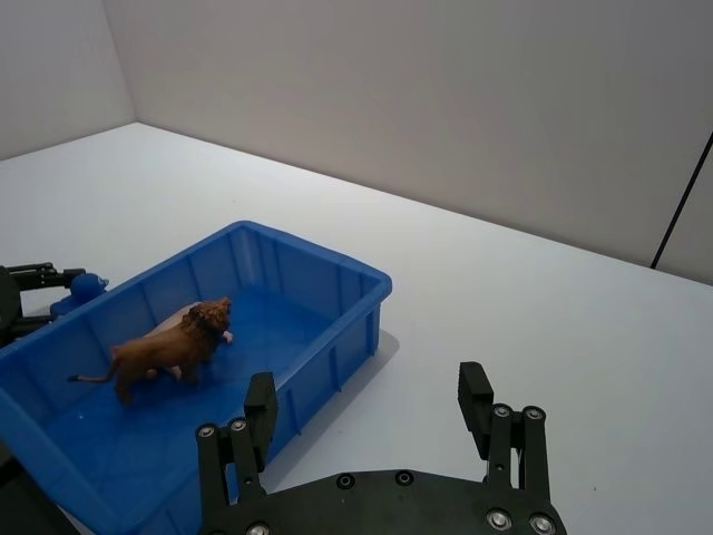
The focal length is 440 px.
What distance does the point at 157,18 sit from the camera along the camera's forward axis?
2.436 ft

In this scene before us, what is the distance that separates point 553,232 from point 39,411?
1.733ft

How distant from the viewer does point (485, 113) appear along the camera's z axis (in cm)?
49.9

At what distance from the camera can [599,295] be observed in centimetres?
43.3

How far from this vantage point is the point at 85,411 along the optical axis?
1.085ft

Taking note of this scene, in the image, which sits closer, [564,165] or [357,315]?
[357,315]

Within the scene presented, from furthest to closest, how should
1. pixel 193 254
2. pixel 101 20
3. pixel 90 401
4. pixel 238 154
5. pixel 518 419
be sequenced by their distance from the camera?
pixel 101 20 > pixel 238 154 > pixel 193 254 > pixel 90 401 > pixel 518 419

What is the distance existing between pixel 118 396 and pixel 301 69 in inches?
19.17

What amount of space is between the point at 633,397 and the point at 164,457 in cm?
34.8

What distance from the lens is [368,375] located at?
1.179 feet

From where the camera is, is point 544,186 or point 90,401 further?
point 544,186

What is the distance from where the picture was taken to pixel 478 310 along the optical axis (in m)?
0.421

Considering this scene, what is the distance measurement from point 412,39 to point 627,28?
0.219 metres

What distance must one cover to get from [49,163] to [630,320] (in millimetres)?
883

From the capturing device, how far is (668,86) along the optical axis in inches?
15.31

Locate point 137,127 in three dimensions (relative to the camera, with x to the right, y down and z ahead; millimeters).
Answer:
(-444, -288, 892)

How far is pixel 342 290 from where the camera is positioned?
38.1 centimetres

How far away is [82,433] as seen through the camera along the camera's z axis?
317mm

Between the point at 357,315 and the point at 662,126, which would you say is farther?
the point at 662,126

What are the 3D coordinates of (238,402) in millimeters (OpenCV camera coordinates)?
(-89, 104, 337)

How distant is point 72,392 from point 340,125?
0.465 meters

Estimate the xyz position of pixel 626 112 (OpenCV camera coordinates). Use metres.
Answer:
(0.261, -0.150, 0.417)

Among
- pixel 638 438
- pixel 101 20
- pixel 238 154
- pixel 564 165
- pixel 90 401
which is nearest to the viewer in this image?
pixel 638 438
